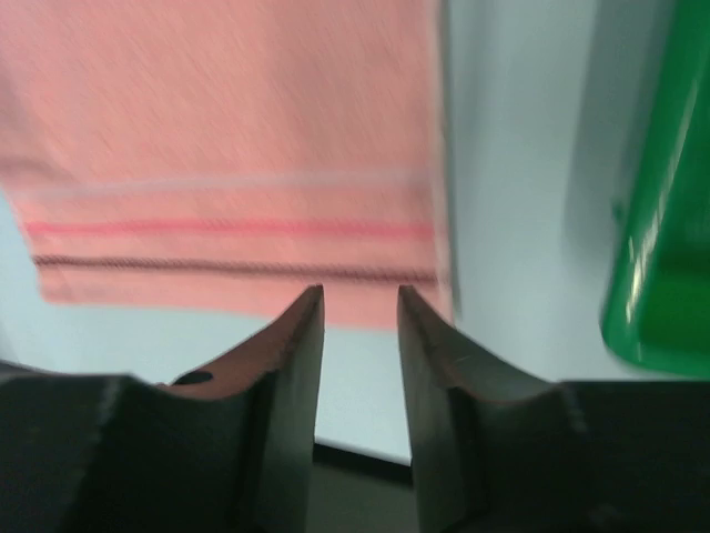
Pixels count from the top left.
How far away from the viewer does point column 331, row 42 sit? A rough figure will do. ~18cm
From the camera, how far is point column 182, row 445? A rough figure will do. ~4cm
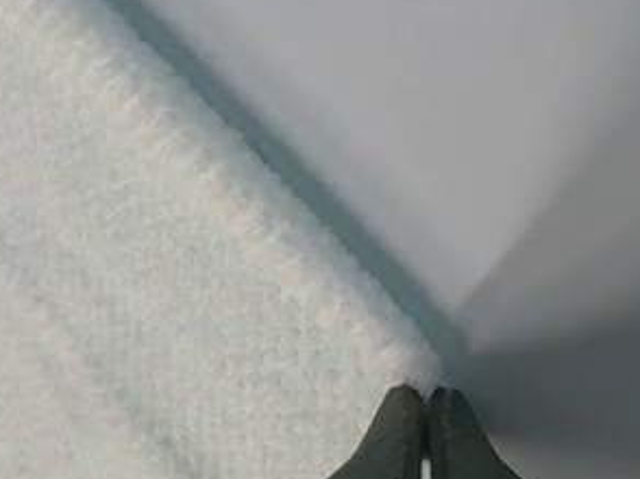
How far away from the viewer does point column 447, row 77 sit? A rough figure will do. ~14cm
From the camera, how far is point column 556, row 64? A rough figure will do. ~13cm
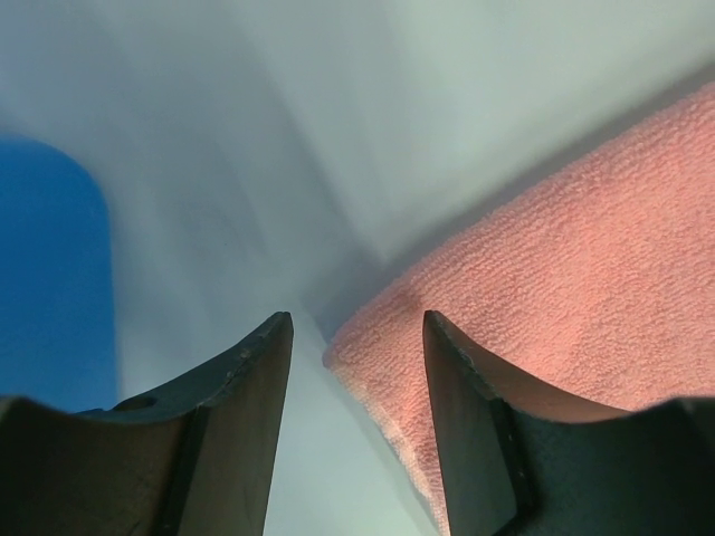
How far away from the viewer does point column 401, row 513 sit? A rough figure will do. ~20cm
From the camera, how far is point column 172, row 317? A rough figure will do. ~17cm
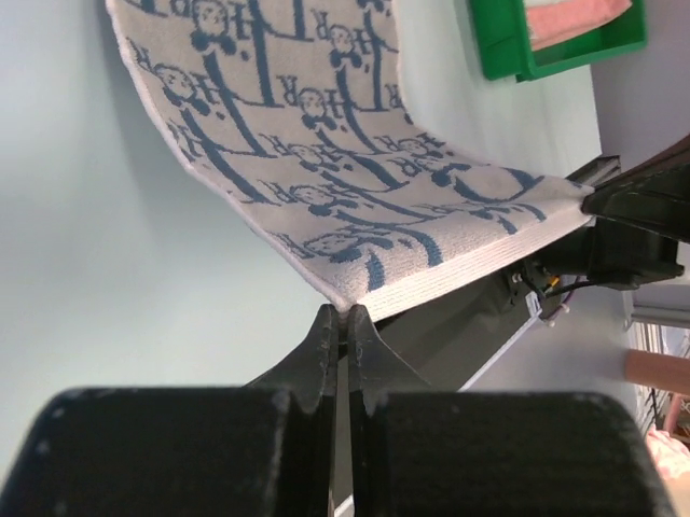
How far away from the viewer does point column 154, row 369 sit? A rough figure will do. ~27cm
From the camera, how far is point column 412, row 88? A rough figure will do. ~41cm
